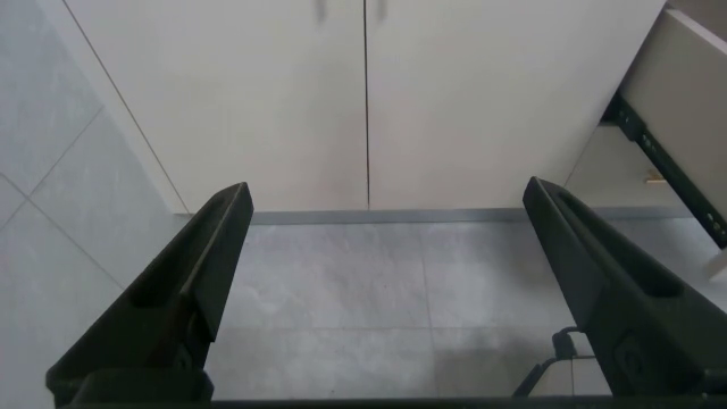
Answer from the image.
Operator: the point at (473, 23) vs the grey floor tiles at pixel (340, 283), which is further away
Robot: grey floor tiles at pixel (340, 283)
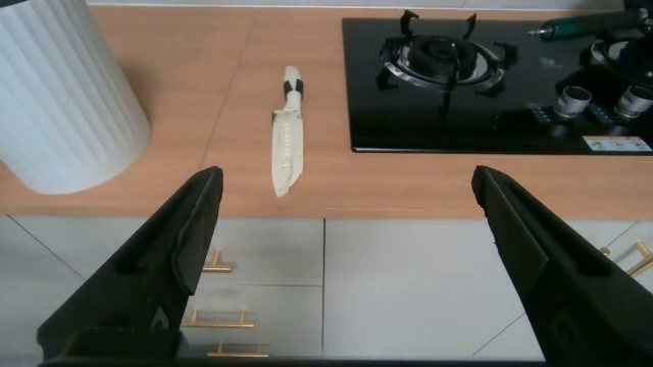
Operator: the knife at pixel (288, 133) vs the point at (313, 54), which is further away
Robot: point at (313, 54)
